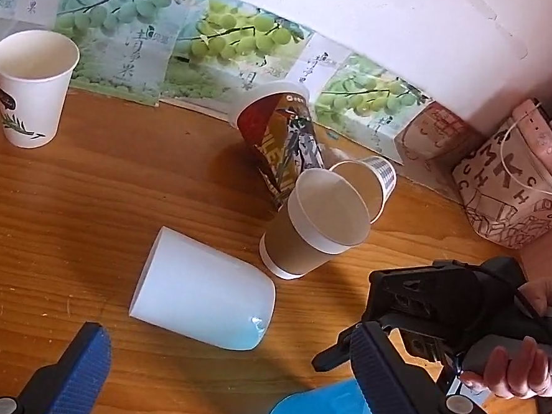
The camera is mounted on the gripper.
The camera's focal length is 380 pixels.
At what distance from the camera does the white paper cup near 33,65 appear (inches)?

11.1 inches

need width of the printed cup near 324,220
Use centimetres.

6.0 centimetres

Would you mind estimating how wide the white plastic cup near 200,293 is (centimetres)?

6.1 centimetres

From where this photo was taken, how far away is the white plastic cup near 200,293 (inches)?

9.4 inches

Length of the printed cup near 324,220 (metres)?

0.097 metres

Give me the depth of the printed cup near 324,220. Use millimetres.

278 millimetres

